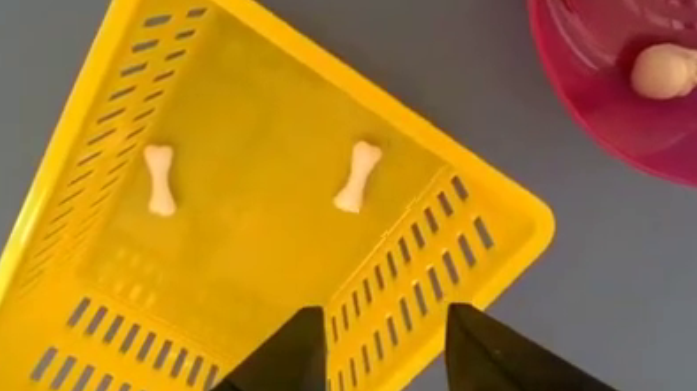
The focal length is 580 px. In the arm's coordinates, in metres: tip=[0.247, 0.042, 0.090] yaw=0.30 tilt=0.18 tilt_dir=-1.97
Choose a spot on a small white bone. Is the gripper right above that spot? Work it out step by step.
Small white bone: pixel (368, 154)
Spot straight below the gripper: (399, 164)
Error right in the image: about -0.010 m
Error up in the image: about 0.005 m
Image right, in the arm's axes = (cos(yaw), sin(yaw)) = (cos(0.30), sin(0.30)) = (0.955, 0.296)
Image up, in the arm's axes = (-sin(yaw), cos(yaw)) = (-0.296, 0.955)
Move = error right * image right + error up * image up = -0.010 * (0.955, 0.296) + 0.005 * (-0.296, 0.955) = (-0.011, 0.002) m
New position = tip + move = (0.247, 0.042) + (-0.011, 0.002) = (0.236, 0.044) m
Distance to move = sqrt((-0.011)^2 + 0.002^2) = 0.011 m
Lined up (within 0.02 m)? 0.011 < 0.02, so yes
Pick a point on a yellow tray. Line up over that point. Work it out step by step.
Yellow tray: pixel (137, 298)
Spot straight below the gripper: (399, 164)
Error right in the image: about -0.097 m
Error up in the image: about -0.058 m
Image right, in the arm's axes = (cos(yaw), sin(yaw)) = (cos(0.30), sin(0.30)) = (0.955, 0.296)
Image up, in the arm's axes = (-sin(yaw), cos(yaw)) = (-0.296, 0.955)
Move = error right * image right + error up * image up = -0.097 * (0.955, 0.296) + (-0.058) * (-0.296, 0.955) = (-0.075, -0.084) m
New position = tip + move = (0.247, 0.042) + (-0.075, -0.084) = (0.172, -0.042) m
Distance to move = sqrt((-0.075)^2 + (-0.084)^2) = 0.113 m
Lined up to begin with (within 0.02 m)? 0.113 >= 0.02, so no
